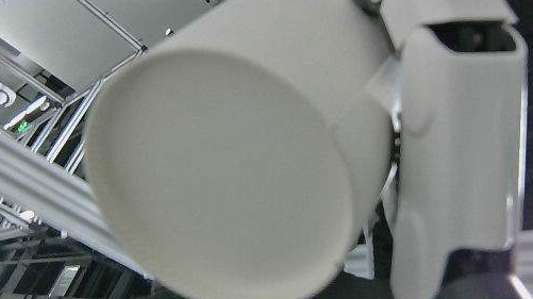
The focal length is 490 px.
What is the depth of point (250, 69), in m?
0.090
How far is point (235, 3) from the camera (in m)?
0.106
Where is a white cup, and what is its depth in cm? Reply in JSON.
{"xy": [238, 143], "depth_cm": 9.8}
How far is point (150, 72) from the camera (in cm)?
9.9
